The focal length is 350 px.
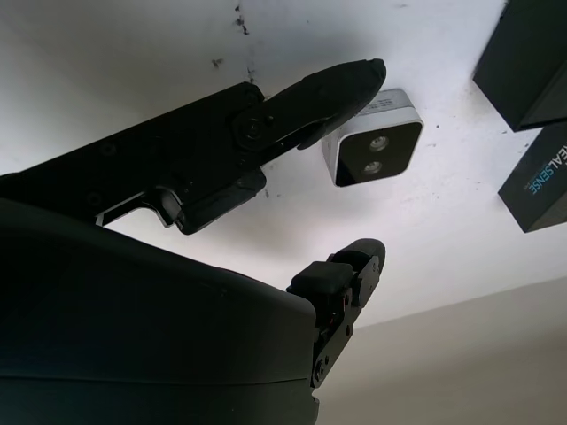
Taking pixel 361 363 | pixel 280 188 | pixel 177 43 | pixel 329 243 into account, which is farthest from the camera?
pixel 361 363

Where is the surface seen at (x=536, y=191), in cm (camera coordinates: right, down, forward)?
(16.9, -1.5, 23.7)

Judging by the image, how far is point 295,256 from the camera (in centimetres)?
29.6

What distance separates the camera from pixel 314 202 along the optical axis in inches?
9.06

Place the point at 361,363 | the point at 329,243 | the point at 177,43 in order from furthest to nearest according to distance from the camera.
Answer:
the point at 361,363, the point at 329,243, the point at 177,43

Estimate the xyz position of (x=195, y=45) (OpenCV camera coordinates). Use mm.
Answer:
(-34, -59, 122)

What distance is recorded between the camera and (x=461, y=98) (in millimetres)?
175

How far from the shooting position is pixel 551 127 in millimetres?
208

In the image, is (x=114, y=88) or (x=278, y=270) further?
(x=278, y=270)

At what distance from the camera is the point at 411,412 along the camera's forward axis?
23.41 inches

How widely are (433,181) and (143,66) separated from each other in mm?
194

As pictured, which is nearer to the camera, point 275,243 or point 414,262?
point 275,243

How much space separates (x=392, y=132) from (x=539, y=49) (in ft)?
0.194

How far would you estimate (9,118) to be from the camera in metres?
0.131

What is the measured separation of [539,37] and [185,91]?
0.133m

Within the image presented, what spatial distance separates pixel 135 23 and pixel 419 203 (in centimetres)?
21.9

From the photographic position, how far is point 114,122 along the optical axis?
142 mm

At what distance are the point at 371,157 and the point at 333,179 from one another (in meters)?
0.022

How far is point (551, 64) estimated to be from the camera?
12.2 centimetres

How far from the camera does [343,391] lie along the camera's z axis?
616 mm

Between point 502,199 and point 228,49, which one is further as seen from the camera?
point 502,199

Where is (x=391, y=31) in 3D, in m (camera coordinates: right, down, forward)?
(0.039, -0.070, 0.133)

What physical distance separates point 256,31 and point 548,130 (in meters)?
0.193
